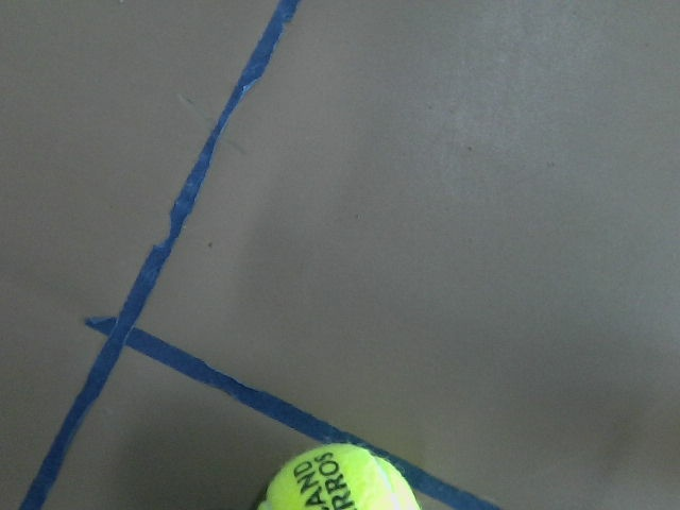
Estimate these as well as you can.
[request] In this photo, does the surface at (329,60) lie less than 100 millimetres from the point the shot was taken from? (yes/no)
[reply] No.
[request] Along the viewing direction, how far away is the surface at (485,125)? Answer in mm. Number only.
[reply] 250
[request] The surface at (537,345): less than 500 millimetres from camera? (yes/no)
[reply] Yes.
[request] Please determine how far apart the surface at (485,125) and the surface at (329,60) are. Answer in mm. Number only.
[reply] 87
